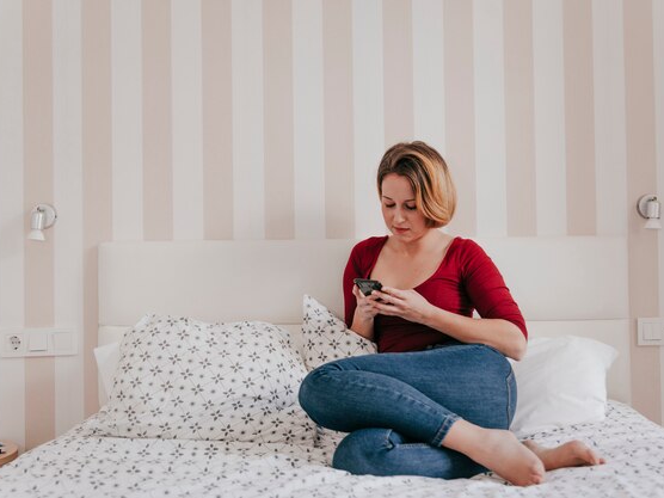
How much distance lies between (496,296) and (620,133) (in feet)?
3.24

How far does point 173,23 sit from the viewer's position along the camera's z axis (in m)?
2.27

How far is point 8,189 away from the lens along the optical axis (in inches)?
88.6

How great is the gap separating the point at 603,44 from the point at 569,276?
0.86 meters

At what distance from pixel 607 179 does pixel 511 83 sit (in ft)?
1.61

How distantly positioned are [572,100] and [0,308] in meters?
2.16

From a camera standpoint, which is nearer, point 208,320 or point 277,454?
point 277,454

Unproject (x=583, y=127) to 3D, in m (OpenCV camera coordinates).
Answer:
(0.91, -0.44, 2.28)

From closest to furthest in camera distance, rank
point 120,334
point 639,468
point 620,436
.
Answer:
point 639,468
point 620,436
point 120,334

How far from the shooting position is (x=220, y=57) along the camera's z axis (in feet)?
7.45

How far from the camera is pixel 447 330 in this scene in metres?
1.66

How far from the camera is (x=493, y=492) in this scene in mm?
1215

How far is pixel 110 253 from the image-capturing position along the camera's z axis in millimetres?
2179

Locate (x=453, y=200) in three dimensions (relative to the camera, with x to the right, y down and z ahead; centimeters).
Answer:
(36, -14, 186)

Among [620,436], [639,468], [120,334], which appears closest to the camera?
[639,468]

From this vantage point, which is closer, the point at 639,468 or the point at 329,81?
the point at 639,468

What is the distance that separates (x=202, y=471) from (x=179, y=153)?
48.4 inches

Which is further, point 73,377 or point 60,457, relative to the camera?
point 73,377

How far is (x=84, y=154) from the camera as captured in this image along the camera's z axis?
7.42ft

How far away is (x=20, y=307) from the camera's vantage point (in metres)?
2.23

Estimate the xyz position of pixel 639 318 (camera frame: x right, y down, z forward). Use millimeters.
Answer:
(1096, 247, 2244)

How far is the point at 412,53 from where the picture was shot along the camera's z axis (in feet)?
7.47

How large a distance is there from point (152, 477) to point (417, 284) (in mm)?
881
